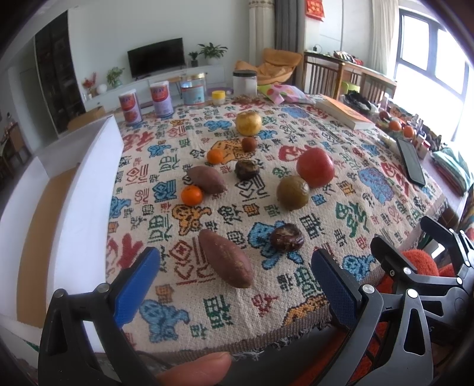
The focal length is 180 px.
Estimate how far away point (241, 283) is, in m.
0.17
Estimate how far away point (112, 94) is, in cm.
204.3
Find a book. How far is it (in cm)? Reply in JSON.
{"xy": [344, 114], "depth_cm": 48.9}
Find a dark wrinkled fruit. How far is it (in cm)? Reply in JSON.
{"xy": [286, 237], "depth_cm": 20.9}
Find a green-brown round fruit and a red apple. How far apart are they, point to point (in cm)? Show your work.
Green-brown round fruit: at (292, 192), depth ≈ 24.4 cm
Red apple: at (315, 167), depth ≈ 26.4 cm
Offset across the image ≈ 6.0 cm
Depth offset = 26.4 - 24.4 = 2.0 cm
Straight-line distance = sqrt(offset across the image^2 + depth offset^2) = sqrt(6.0^2 + 2.0^2) = 6.3 cm
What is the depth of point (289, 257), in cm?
21.8
